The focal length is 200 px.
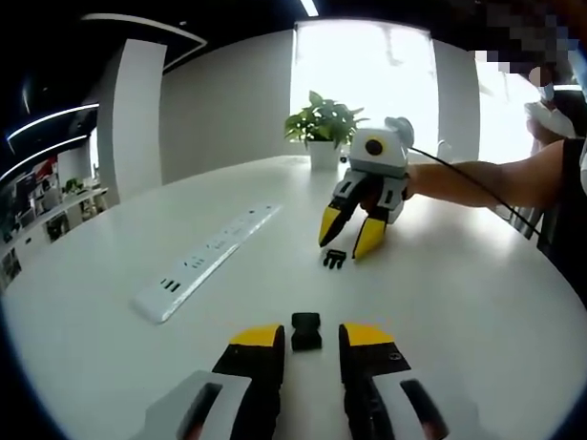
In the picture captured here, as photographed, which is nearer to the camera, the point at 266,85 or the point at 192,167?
the point at 266,85

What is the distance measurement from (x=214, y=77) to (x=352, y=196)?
3.014 metres

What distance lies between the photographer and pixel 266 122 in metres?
2.252

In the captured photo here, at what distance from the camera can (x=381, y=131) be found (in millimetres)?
201

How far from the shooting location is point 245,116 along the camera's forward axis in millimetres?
2281

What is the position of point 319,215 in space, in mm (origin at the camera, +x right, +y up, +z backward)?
(43, 8, -335)

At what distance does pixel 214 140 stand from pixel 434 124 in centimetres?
279.5

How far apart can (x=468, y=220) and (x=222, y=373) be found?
486 mm

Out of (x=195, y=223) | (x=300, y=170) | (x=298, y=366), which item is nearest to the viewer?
(x=298, y=366)

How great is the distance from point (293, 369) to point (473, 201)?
0.367 m

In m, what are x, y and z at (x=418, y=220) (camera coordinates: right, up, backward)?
(0.224, 0.003, -0.315)

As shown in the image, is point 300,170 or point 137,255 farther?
point 300,170

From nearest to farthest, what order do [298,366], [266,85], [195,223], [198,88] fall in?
1. [298,366]
2. [195,223]
3. [266,85]
4. [198,88]

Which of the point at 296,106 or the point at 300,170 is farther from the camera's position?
the point at 296,106

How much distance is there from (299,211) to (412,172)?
0.203 meters

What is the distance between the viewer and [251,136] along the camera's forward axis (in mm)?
2353

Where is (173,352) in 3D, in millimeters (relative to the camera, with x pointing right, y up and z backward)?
(-85, -89, -99)

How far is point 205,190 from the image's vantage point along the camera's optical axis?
21.34 inches

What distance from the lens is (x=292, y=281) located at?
0.178 m

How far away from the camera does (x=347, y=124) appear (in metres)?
0.788

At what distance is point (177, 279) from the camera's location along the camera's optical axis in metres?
0.176

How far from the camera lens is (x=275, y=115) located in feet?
7.219

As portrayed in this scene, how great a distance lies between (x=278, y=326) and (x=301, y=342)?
0.073ft
